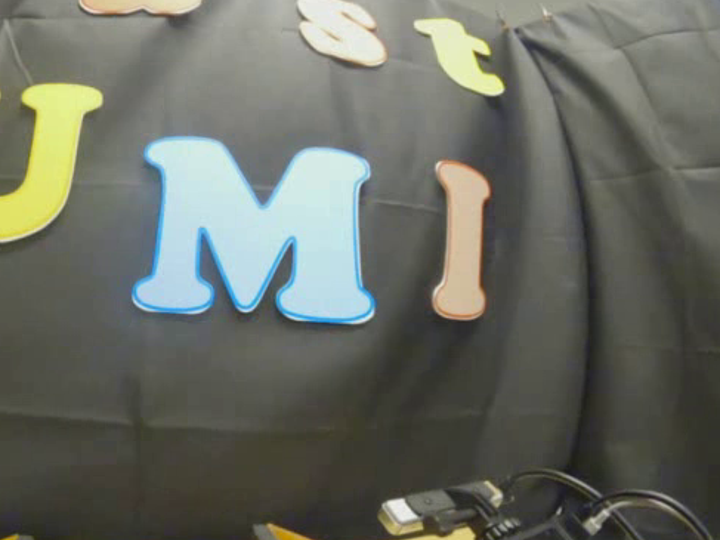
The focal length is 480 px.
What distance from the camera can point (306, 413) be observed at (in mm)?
782

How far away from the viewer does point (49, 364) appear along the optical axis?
601mm

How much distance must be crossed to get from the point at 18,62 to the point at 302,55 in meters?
0.600

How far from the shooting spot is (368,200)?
92.9 cm

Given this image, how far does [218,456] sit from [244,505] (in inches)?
4.57

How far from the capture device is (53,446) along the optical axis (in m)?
0.572

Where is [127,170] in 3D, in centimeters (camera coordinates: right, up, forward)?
(-38.4, 20.5, 73.1)

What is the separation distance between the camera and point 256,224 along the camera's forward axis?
81.5cm

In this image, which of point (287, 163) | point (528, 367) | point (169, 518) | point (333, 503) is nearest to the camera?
point (169, 518)

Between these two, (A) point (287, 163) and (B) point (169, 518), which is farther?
(A) point (287, 163)

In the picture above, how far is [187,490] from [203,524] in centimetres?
8.1

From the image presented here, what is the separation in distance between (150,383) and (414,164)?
72.9 cm

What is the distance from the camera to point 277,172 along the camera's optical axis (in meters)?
0.867

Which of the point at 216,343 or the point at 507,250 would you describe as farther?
the point at 507,250

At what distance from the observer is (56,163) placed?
671mm

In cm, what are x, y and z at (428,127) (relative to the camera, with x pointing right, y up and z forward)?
(18.5, 36.2, 106.0)

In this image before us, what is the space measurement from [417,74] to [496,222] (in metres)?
0.434

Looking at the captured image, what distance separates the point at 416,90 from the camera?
108.2 centimetres

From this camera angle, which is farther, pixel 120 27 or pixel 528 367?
pixel 528 367

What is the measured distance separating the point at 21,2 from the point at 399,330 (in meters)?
1.131

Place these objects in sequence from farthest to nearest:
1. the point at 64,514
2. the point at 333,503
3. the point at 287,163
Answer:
the point at 287,163, the point at 333,503, the point at 64,514

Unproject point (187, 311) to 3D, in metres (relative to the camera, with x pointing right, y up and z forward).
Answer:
(-0.282, -0.076, 0.732)

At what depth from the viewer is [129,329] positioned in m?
0.677
